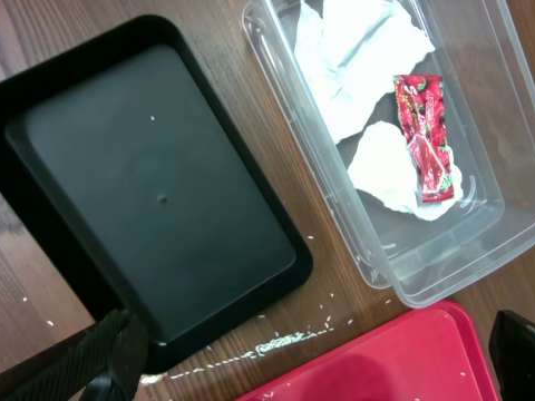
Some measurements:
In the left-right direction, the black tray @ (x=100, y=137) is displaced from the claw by 199mm to the left.
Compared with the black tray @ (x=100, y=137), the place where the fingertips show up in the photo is lower.
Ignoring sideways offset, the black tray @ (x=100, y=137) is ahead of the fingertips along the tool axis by 249mm.
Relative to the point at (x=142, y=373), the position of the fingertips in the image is higher.
